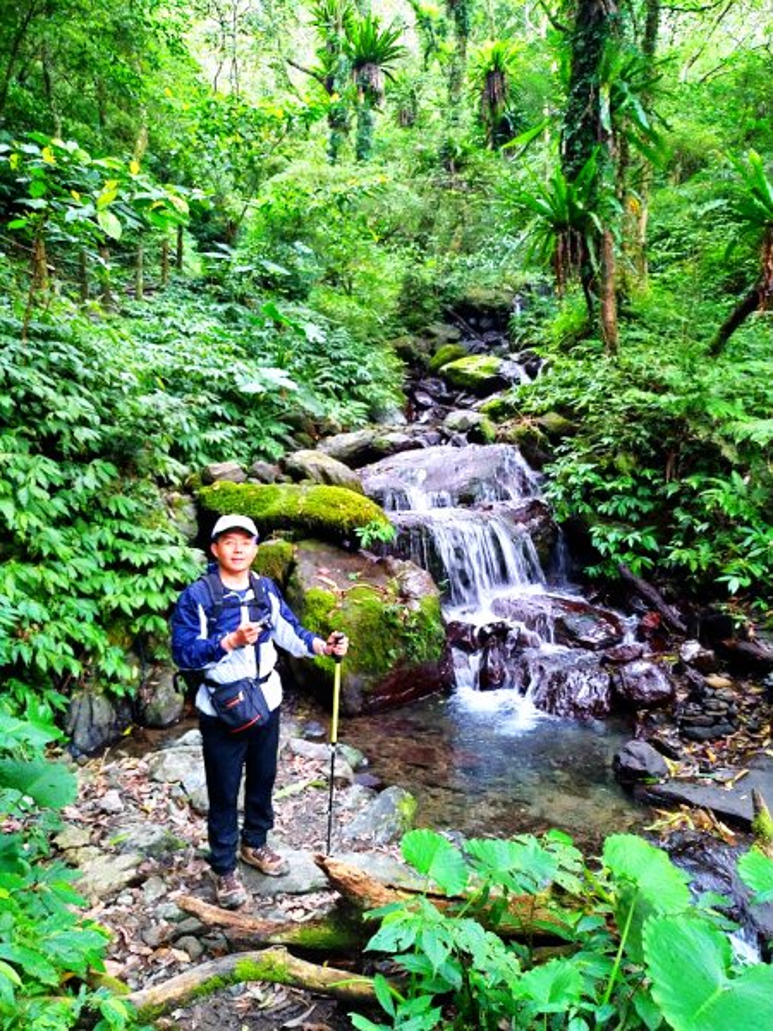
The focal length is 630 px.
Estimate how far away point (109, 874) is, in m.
3.306
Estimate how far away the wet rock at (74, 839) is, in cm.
361.9
